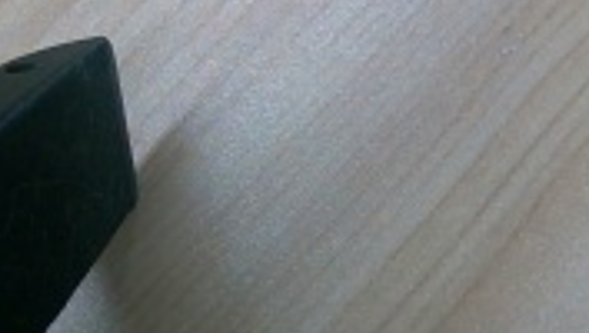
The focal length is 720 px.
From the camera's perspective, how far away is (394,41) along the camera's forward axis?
0.102m

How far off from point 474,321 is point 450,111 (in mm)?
28

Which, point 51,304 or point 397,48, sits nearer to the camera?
point 51,304

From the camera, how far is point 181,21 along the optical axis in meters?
0.109

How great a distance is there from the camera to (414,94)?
0.100m

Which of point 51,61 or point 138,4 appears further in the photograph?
point 138,4

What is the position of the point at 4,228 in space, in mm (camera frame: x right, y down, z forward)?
(-25, 5, 71)

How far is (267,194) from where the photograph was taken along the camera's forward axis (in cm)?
10.0

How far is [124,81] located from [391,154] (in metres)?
0.039

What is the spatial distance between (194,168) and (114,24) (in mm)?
26

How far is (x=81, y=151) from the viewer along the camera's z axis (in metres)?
0.082

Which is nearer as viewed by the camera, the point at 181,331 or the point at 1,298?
the point at 1,298

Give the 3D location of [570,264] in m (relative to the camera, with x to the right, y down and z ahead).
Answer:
(0.035, 0.013, 0.090)

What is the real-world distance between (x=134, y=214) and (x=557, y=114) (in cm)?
5.8

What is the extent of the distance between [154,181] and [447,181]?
1.54 inches

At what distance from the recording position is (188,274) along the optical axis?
99 millimetres

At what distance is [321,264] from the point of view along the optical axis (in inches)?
3.78

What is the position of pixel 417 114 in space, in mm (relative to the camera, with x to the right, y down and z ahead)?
(17, -7, 99)

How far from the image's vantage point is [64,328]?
10.0 cm

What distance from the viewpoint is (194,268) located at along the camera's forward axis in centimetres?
9.9
